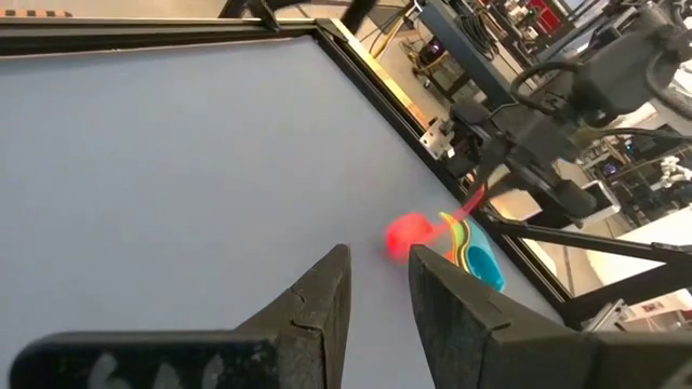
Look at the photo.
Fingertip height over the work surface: 198 mm
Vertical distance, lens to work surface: 266 mm
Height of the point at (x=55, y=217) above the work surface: 0 mm
